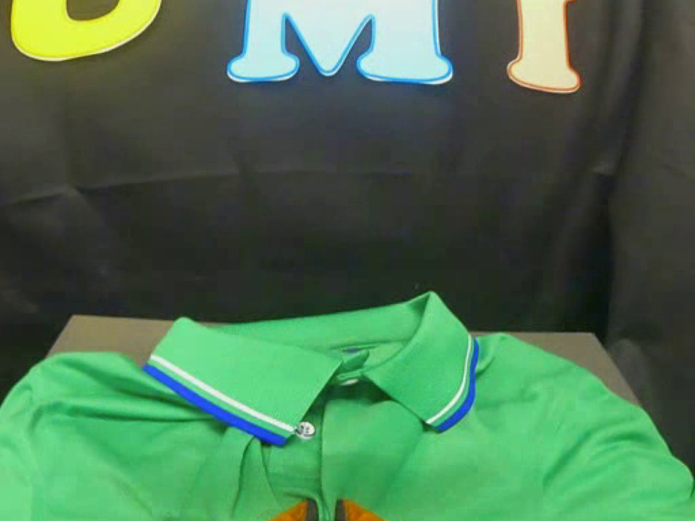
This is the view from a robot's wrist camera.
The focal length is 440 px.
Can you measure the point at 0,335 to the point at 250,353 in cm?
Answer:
Roughly 80.6 cm.
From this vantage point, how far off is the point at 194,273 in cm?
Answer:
Roughly 79.1 cm.
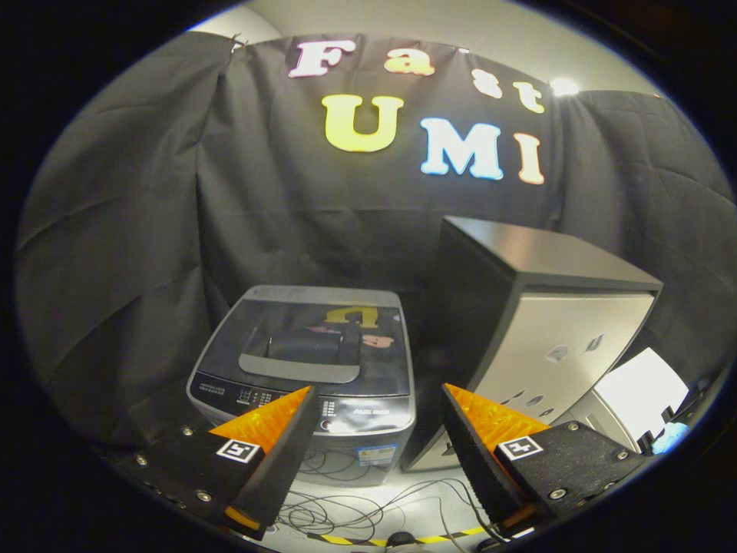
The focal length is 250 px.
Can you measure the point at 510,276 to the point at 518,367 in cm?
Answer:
Roughly 16.6 cm.
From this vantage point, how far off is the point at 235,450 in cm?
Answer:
Roughly 6.2 cm.
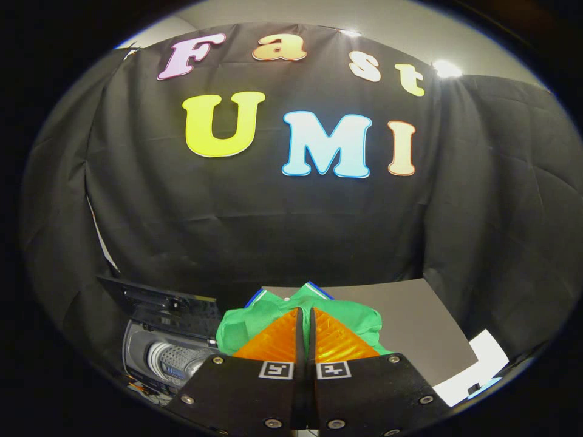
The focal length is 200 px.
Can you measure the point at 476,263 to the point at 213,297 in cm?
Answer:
Roughly 132.1 cm.
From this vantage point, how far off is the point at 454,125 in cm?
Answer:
Roughly 64.9 cm.
